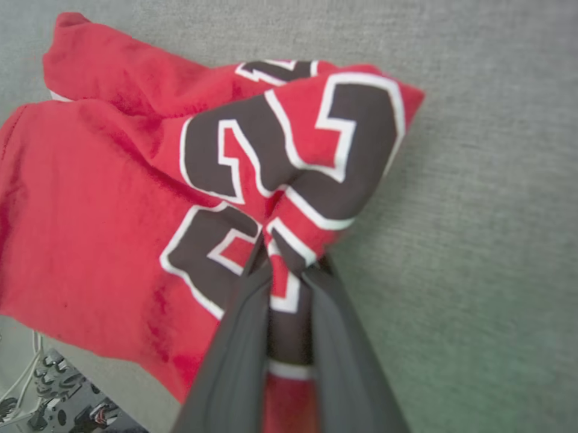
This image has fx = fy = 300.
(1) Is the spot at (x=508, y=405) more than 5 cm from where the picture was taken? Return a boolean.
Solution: True
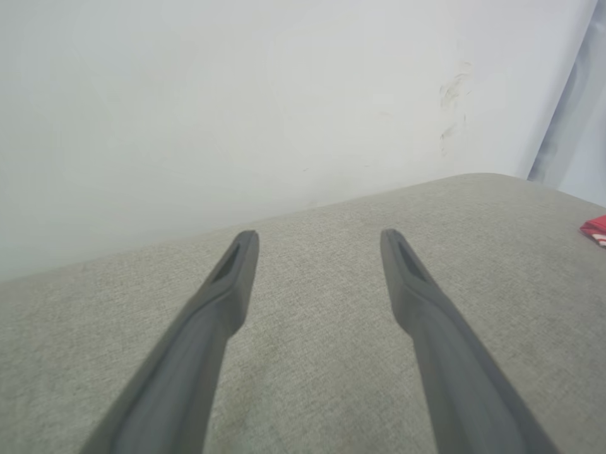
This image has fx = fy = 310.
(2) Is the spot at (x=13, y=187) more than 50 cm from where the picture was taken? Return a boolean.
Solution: False
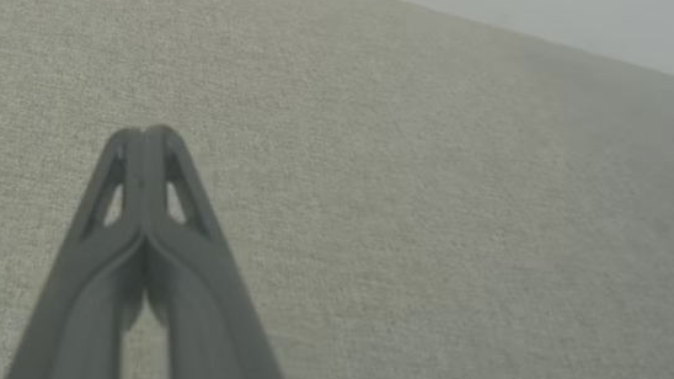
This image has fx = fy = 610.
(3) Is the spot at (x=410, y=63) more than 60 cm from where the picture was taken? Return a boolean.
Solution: False
